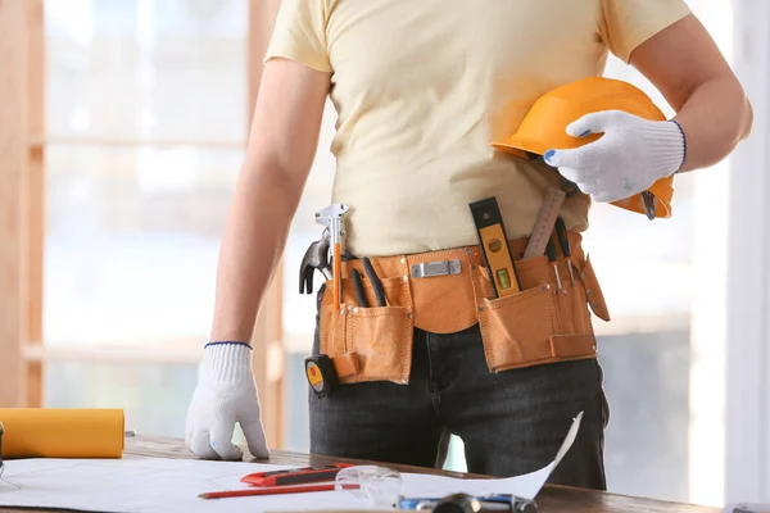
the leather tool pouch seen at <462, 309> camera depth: 2192 mm.
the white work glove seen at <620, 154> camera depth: 2142 mm.
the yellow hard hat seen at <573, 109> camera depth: 2171 mm.
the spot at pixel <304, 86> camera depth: 2352 mm.
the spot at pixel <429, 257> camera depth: 2214 mm.
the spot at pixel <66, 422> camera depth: 2074 mm.
